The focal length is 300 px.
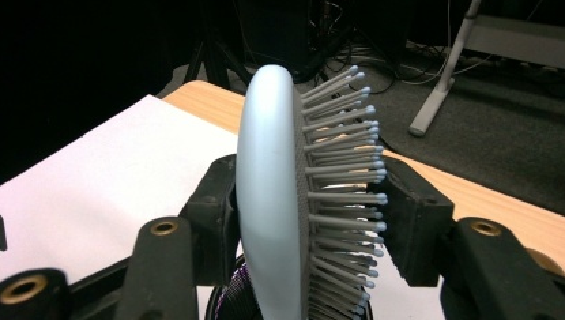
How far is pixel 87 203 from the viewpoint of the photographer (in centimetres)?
33.2

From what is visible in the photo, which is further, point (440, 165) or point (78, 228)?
point (440, 165)

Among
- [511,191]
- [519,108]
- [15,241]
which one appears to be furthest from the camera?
[519,108]

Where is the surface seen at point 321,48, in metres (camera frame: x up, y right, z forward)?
(0.622, 0.220, 1.645)

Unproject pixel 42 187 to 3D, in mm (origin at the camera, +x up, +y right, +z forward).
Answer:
(-33, -289, 350)

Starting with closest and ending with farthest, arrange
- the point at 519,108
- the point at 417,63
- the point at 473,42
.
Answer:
the point at 473,42, the point at 519,108, the point at 417,63

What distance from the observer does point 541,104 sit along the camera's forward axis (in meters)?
1.402

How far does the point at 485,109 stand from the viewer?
1398mm

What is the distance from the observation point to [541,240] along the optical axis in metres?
0.300

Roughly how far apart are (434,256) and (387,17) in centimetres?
162.1

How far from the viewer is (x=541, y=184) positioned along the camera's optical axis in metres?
1.098

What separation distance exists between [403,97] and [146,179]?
4.666 ft

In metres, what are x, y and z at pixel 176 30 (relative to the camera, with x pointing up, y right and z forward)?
(0.629, -0.516, 1.424)

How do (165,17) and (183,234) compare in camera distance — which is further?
(165,17)

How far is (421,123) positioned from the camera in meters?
1.302

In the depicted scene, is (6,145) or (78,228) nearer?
(78,228)

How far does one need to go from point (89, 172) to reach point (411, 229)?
397mm

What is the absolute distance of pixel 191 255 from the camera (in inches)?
2.41

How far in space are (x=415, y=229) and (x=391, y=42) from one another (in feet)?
5.264

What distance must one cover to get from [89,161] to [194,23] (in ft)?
3.865

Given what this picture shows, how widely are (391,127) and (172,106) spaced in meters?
1.115

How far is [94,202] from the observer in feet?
1.093

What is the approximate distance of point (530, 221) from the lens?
0.316 m
